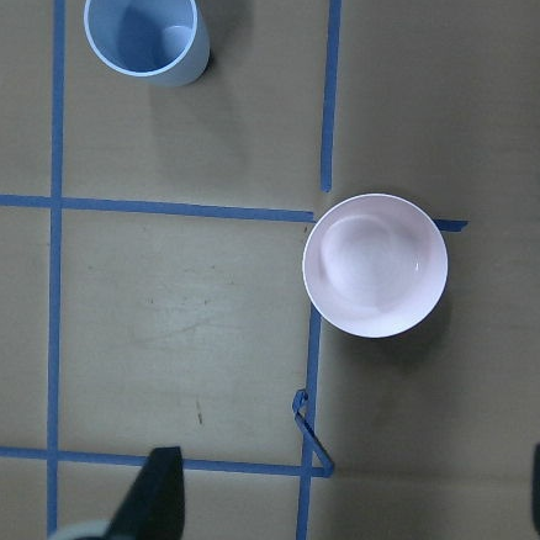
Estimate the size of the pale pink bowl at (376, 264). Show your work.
True size: about 12.0 cm
Edge pixels: (302, 266), (448, 266)
Size in pixels = 448 - 302 = 146 px
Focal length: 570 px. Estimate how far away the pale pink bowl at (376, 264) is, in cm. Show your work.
Depth = focal length * true size / size in pixels = 570 * 12.0 / 146 = 46.8 cm
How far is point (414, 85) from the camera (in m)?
0.50
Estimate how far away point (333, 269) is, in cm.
51.0
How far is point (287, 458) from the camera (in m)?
0.53
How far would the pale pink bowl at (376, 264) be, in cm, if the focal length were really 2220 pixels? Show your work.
Depth = focal length * true size / size in pixels = 2220 * 12.0 / 146 = 182.5 cm
